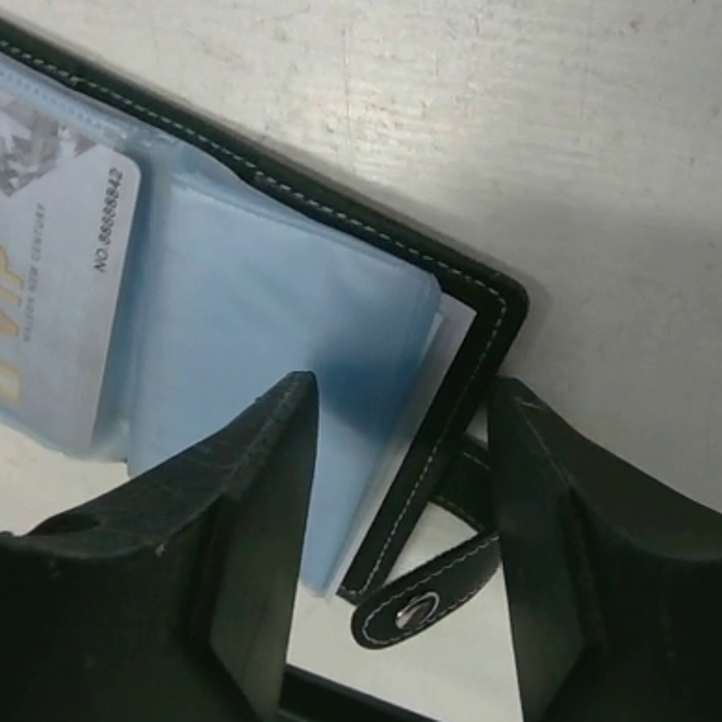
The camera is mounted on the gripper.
Input: If one sentence says the thin credit card located at (17, 225) is not left of centre and another says the thin credit card located at (17, 225) is not right of centre, which sentence is correct, the second or the first?
Output: The second
Input: Which direction, right or left, would a camera pan that heads toward the thin credit card located at (17, 225)?
Output: Left
